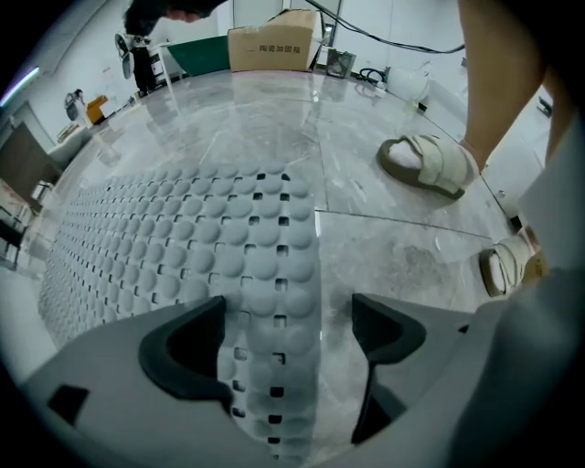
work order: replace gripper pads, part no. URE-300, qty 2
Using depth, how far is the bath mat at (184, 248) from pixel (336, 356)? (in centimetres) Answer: 16.6 centimeters
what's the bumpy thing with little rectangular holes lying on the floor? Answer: a non-slip mat
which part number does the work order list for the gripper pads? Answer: URE-300
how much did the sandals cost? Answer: can't tell from the photo
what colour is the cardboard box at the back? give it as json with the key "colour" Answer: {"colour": "brown"}
